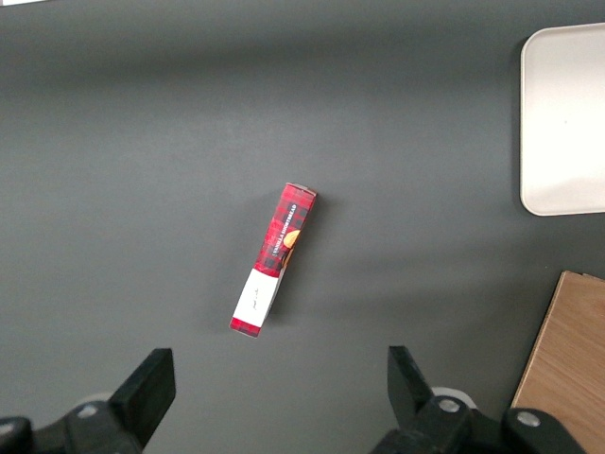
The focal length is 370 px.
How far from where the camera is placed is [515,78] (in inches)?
20.17

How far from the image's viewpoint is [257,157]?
539 mm

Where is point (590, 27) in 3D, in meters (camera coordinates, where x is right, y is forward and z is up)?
(0.386, 0.497, 0.276)

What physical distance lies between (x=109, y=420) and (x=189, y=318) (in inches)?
20.02

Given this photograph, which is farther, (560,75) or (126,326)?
(126,326)

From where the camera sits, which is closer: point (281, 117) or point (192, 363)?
point (281, 117)

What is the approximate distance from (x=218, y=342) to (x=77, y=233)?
0.908ft

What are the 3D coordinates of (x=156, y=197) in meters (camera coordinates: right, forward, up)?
(-0.225, 0.552, 0.052)

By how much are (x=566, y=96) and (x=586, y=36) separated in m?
0.078

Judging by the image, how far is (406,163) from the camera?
0.532 metres

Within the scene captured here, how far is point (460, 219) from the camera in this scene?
54.0 centimetres

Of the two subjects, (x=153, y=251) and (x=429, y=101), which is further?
(x=153, y=251)

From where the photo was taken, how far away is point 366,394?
0.587 meters

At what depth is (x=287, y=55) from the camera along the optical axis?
518mm

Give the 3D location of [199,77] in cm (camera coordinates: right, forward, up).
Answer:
(-15.2, 52.7, 22.3)

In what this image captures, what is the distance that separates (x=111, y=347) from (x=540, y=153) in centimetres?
72.1

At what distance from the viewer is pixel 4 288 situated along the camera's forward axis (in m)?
0.541

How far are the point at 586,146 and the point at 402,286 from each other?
13.01 inches

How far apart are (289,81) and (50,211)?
16.30 inches

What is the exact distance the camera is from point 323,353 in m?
0.577

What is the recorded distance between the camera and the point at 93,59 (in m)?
0.528
